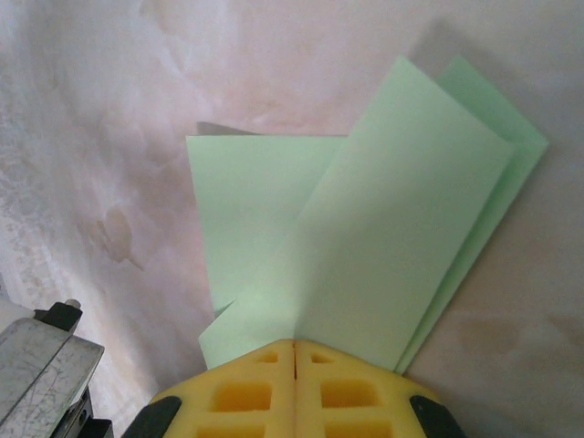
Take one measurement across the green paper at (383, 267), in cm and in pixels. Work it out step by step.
True span: about 3.1 cm
Edge pixels: (303, 210), (430, 301)
Span in the image = sqrt((430 - 303)^2 + (301 - 210)^2) = 156 px
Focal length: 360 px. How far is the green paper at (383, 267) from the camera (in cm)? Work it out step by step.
Depth = focal length * true span / span in the image = 360 * 3.1 / 156 = 7.2 cm
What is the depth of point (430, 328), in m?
0.065
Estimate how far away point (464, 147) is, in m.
0.053
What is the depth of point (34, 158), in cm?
22.7
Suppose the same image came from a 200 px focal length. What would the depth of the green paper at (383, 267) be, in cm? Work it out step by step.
Depth = focal length * true span / span in the image = 200 * 3.1 / 156 = 4.0 cm
